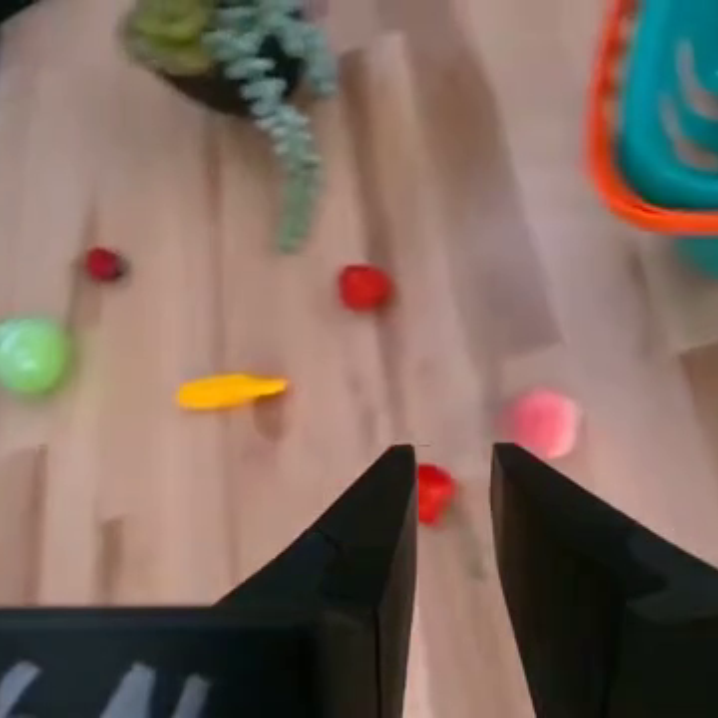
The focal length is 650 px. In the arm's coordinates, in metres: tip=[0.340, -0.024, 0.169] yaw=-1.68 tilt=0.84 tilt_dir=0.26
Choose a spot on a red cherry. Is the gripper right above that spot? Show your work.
Red cherry: at (367, 290)
Going straight down, the gripper lands at: (591, 565)
Gap right in the image: about -0.090 m
Gap up in the image: about 0.134 m
Image right, in the arm's axes = (cos(yaw), sin(yaw)) = (cos(-1.68), sin(-1.68)) = (-0.109, -0.994)
Image up, in the arm's axes = (-sin(yaw), cos(yaw)) = (0.994, -0.109)
Move = gap right * image right + gap up * image up = -0.090 * (-0.109, -0.994) + 0.134 * (0.994, -0.109) = (0.143, 0.075) m
New position = tip + move = (0.340, -0.024) + (0.143, 0.075) = (0.483, 0.051) m
Distance to move = sqrt(0.143^2 + 0.075^2) = 0.161 m
Lined up (within 0.02 m)? 0.161 >= 0.02, so no
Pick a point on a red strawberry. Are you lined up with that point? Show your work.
Red strawberry: at (437, 487)
Going straight down, the gripper lands at: (591, 565)
Gap right in the image: about -0.058 m
Gap up in the image: about 0.034 m
Image right, in the arm's axes = (cos(yaw), sin(yaw)) = (cos(-1.68), sin(-1.68)) = (-0.109, -0.994)
Image up, in the arm's axes = (-sin(yaw), cos(yaw)) = (0.994, -0.109)
Move = gap right * image right + gap up * image up = -0.058 * (-0.109, -0.994) + 0.034 * (0.994, -0.109) = (0.040, 0.054) m
New position = tip + move = (0.340, -0.024) + (0.040, 0.054) = (0.380, 0.030) m
Distance to move = sqrt(0.040^2 + 0.054^2) = 0.067 m
Lined up (within 0.02 m)? 0.067 >= 0.02, so no
